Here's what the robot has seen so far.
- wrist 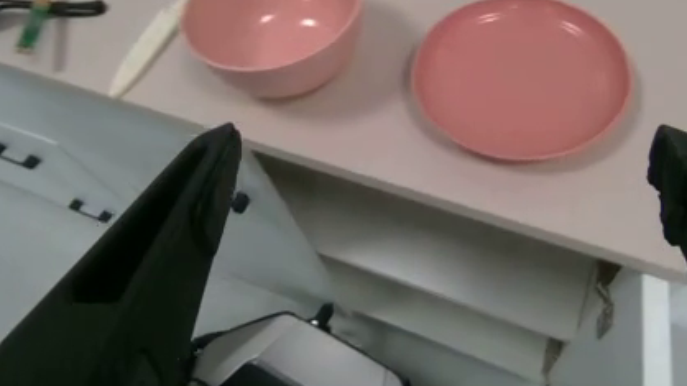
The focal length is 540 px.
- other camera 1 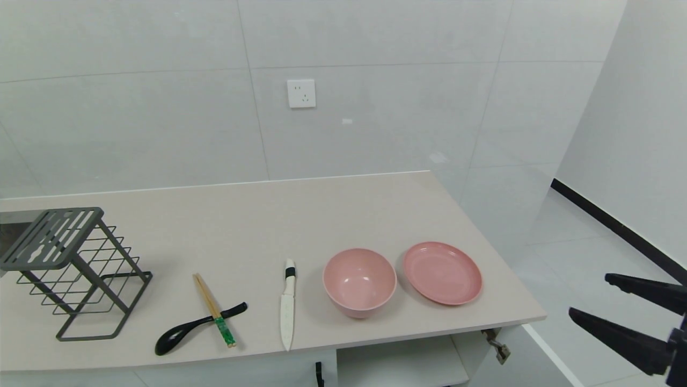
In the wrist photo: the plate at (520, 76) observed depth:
0.40 m
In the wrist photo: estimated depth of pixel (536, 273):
0.66 m
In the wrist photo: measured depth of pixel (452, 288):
0.70 m
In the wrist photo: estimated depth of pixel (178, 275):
0.09 m
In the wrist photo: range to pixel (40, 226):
1.50 m
